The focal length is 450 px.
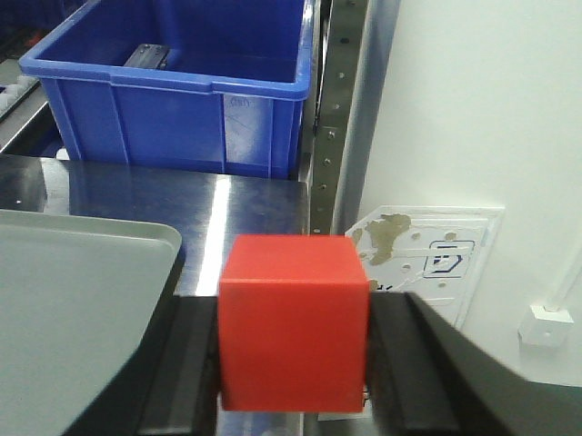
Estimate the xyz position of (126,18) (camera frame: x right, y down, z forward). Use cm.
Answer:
(-28.7, -32.2, 79.6)

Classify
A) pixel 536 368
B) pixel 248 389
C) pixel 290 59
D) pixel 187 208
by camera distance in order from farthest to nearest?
pixel 536 368 > pixel 290 59 > pixel 187 208 > pixel 248 389

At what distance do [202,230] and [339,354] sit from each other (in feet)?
1.391

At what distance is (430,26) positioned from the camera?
70.7 centimetres

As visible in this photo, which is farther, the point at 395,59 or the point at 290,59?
the point at 290,59

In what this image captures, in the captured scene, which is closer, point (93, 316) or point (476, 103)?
point (93, 316)

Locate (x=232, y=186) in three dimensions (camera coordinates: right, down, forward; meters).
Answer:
(-0.076, -0.020, 0.590)

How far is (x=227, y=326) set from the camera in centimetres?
9.9

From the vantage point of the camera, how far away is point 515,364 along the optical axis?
44.63 inches

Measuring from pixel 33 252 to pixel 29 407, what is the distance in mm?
175

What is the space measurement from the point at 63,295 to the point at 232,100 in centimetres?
28.5

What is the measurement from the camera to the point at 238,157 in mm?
610

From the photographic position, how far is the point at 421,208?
0.870 metres

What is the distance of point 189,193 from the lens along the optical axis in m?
0.571

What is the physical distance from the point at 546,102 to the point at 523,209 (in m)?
0.219

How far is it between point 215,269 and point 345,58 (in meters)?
0.372

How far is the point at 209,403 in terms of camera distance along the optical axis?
87 mm

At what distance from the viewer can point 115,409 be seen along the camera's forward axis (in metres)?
0.073

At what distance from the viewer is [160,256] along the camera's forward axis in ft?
1.505

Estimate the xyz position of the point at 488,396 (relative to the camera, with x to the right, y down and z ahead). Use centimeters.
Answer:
(3.0, 3.0, 6.9)

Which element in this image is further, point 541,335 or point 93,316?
point 541,335

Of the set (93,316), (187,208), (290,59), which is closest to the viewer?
(93,316)

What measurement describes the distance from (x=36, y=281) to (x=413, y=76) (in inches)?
24.30
